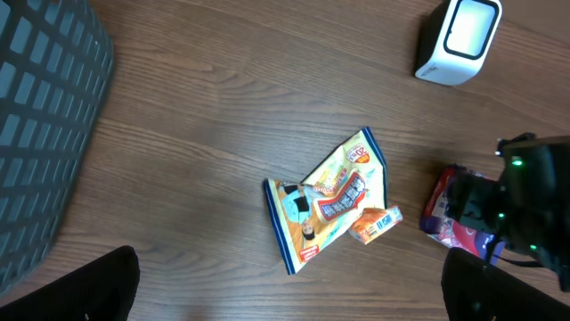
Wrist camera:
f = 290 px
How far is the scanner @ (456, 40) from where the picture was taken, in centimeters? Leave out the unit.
44
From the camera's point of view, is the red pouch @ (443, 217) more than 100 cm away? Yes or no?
no
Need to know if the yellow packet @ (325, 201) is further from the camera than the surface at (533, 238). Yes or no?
yes
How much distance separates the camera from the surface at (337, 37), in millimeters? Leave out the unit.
486
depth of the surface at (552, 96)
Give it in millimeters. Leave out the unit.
555
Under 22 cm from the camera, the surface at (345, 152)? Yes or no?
no
